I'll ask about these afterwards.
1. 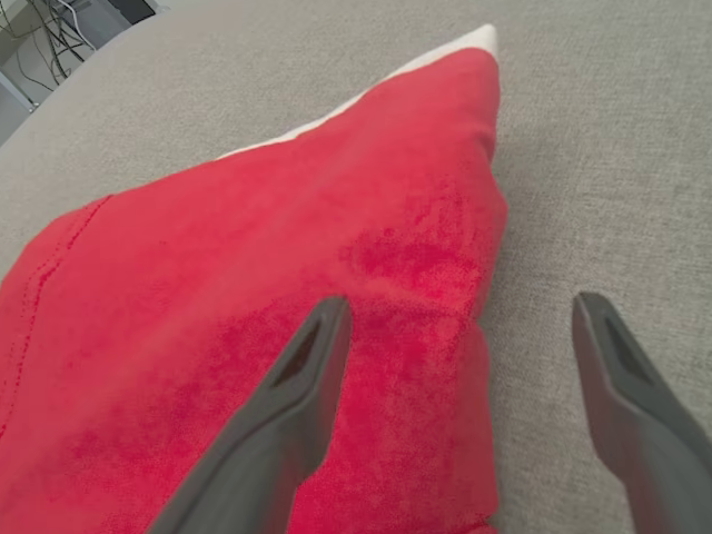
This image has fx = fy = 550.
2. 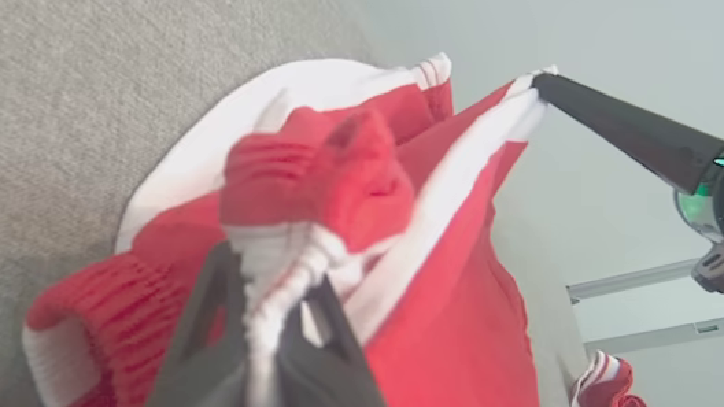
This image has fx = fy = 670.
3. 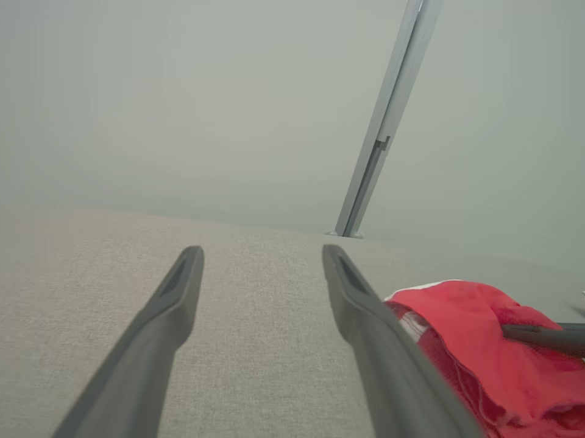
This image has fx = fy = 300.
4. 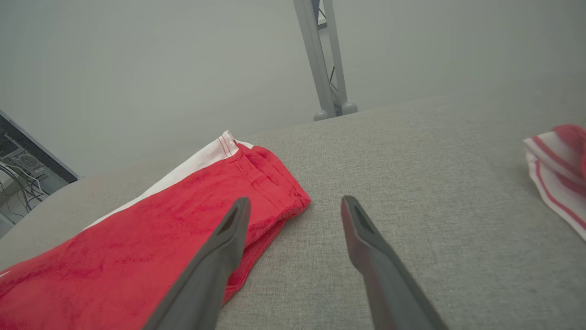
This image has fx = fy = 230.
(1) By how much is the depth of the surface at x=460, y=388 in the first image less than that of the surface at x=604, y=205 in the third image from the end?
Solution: 99.4 cm.
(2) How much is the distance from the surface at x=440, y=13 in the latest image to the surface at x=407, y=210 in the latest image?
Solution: 47.8 cm.
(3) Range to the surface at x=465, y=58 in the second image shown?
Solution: 83.8 cm.
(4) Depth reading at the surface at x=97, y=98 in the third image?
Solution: 55.3 cm.
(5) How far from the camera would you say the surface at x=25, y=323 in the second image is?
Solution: 11.7 cm.
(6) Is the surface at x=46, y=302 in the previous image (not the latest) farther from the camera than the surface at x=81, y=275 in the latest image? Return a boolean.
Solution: True
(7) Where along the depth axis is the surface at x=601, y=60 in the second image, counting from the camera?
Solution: 85.5 cm.
